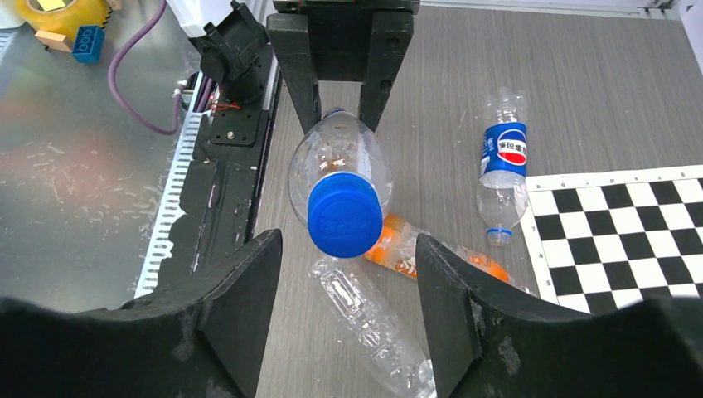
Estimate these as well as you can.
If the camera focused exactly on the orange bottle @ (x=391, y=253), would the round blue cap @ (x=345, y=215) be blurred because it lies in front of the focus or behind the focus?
in front of the focus
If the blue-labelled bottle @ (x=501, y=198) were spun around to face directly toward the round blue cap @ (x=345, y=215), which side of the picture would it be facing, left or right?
left
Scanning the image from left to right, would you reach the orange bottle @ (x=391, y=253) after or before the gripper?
after
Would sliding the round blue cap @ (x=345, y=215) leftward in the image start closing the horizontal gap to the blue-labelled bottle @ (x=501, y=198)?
no
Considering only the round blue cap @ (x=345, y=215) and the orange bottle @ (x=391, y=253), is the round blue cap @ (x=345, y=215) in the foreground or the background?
the foreground
